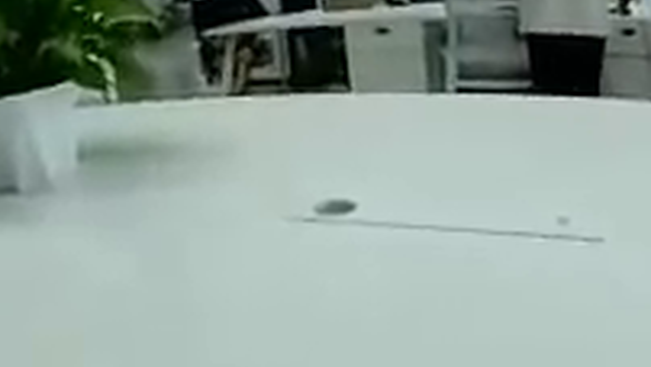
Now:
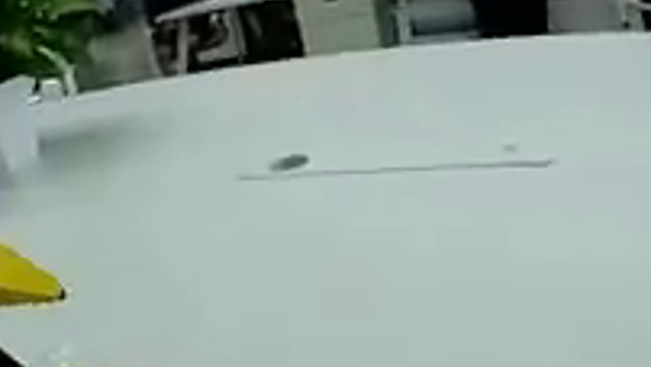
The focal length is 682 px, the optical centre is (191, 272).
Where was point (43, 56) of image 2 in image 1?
[93, 64]
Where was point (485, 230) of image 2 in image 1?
[531, 307]
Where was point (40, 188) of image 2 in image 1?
[77, 200]
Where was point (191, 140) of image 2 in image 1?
[235, 169]
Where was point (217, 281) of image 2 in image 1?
[254, 330]
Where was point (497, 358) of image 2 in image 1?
out of view
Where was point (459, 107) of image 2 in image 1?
[510, 168]
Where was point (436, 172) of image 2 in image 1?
[485, 236]
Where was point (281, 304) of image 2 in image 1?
[320, 364]
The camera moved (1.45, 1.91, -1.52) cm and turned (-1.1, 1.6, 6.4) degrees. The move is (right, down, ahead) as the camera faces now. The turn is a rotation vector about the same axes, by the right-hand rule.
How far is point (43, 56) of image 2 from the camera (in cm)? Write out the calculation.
Same point in image 1: (93, 64)
Lens distortion: too large to triangulate
Depth by eye ≈ 83.0 cm
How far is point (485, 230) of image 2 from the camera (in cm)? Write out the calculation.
Same point in image 1: (531, 307)
Lens distortion: too large to triangulate
Depth by eye ≈ 42.5 cm
